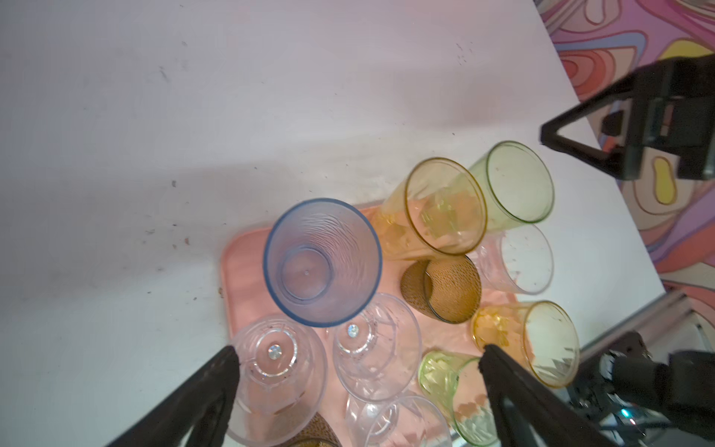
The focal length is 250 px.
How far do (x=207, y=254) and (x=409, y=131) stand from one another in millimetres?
326

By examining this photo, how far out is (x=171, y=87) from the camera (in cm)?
30.8

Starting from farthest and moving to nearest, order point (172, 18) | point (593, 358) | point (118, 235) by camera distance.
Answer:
point (593, 358) > point (172, 18) > point (118, 235)

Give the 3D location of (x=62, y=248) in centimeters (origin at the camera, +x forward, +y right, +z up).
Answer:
(24.1, -28.7, -2.6)

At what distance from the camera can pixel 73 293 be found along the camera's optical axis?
236 millimetres

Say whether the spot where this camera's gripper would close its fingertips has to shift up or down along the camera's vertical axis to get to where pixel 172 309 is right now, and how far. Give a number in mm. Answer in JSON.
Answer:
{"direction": "down", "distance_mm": 35}

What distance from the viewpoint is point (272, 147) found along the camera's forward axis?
32.9cm

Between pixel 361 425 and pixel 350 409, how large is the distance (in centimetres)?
2.1

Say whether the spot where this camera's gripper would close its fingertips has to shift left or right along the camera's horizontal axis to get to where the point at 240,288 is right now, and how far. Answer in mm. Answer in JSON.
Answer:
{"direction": "left", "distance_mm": 131}

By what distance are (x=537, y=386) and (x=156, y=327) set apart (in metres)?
0.314

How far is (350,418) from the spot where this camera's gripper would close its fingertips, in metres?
0.241

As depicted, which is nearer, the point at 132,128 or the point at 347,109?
the point at 132,128

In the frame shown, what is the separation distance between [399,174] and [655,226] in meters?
0.616

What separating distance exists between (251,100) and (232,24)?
0.117 meters

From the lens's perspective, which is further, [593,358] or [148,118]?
[593,358]

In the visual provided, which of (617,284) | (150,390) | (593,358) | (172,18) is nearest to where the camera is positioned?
(150,390)

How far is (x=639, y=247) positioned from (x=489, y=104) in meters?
0.418

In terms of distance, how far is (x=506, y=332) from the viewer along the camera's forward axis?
0.296 meters

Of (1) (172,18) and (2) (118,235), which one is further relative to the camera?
(1) (172,18)

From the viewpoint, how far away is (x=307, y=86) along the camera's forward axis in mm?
366

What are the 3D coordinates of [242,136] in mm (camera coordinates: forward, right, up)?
(320, -150, 100)

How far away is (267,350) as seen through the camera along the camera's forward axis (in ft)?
0.884

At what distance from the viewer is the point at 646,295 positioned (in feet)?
1.588

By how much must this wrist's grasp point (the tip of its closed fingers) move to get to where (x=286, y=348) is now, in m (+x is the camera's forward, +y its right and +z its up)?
(0.181, -0.080, -0.082)

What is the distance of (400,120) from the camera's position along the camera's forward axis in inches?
15.89

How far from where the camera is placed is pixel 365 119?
1.258 feet

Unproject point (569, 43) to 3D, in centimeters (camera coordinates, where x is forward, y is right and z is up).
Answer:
(62.7, 52.6, 41.2)
